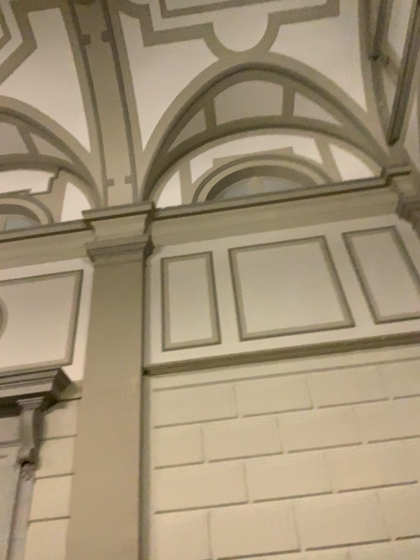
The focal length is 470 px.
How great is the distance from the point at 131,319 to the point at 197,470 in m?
1.61

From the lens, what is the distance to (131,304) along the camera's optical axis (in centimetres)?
488

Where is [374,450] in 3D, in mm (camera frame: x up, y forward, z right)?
(-1409, 3744, 1320)

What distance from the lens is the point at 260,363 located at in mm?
4371

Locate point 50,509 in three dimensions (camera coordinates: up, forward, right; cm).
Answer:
(-191, 380, -129)

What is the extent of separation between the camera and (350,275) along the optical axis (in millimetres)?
4863

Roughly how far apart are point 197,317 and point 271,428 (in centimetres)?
137

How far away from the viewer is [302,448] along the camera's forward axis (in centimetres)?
384

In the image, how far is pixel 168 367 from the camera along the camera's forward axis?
4.45 meters

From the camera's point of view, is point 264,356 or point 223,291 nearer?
point 264,356

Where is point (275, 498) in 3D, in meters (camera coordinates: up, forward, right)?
(-1.73, 3.62, 0.52)

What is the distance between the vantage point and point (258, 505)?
3.61m

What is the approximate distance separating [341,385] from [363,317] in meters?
0.75

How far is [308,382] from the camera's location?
418 centimetres

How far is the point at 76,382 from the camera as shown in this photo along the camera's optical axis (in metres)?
4.34

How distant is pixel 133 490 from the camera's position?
3678 millimetres

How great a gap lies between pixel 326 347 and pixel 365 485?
4.01ft

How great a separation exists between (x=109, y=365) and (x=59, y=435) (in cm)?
74

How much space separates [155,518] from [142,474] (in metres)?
0.36
